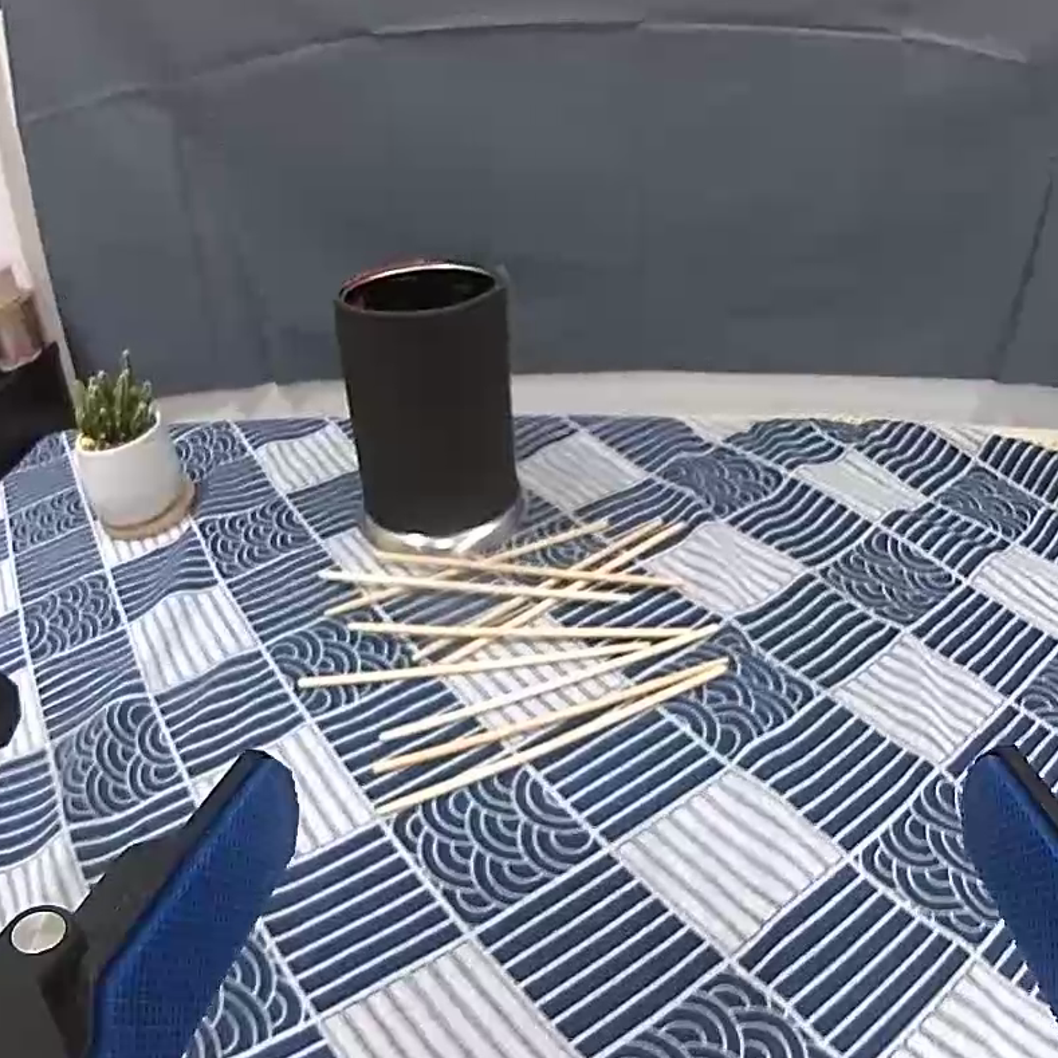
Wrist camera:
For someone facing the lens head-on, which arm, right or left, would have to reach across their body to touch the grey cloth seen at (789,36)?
Right
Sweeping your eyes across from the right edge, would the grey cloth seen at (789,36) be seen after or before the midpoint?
Before
